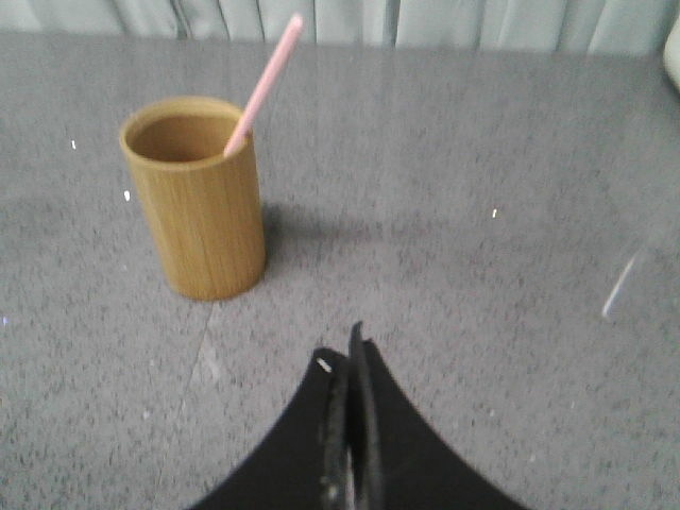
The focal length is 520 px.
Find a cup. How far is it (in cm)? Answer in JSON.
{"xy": [199, 197], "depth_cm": 32.4}
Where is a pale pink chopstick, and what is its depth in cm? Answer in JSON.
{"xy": [284, 48], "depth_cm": 29.0}
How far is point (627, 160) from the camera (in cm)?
52.5
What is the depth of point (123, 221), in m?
0.461
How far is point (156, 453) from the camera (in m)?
0.319
